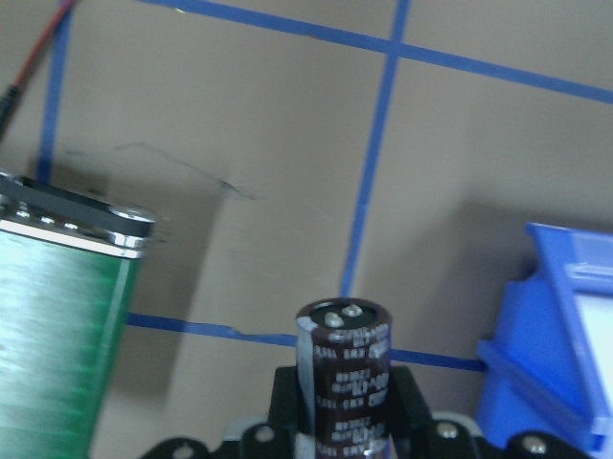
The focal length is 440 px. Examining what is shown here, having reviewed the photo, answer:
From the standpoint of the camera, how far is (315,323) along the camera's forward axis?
0.430 ft

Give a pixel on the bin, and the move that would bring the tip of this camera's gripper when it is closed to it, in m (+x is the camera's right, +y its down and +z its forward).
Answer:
[565, 335], offset (0.163, 0.015, 0.144)

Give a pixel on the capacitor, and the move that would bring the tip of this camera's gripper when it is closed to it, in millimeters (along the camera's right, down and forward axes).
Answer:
[344,376], offset (-2, -18, -37)

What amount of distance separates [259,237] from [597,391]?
249mm

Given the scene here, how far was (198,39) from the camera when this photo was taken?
12.68 inches

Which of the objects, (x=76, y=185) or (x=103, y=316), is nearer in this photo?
(x=103, y=316)

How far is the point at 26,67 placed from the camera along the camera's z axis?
31.3 cm

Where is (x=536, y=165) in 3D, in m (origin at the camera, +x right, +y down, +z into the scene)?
(0.183, -0.049, 0.360)

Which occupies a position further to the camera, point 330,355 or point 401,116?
point 401,116

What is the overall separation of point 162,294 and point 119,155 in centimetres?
10.9

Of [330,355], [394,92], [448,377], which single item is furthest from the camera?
[448,377]

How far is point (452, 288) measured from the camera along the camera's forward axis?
36.8 centimetres

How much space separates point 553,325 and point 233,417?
258mm

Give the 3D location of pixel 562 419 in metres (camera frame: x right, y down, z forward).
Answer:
(0.165, 0.127, 0.290)

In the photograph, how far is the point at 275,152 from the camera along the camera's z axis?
338 mm

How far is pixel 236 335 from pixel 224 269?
0.055 m

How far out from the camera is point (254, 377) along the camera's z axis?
36.0 centimetres

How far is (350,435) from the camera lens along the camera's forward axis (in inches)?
4.92

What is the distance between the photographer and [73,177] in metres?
0.326
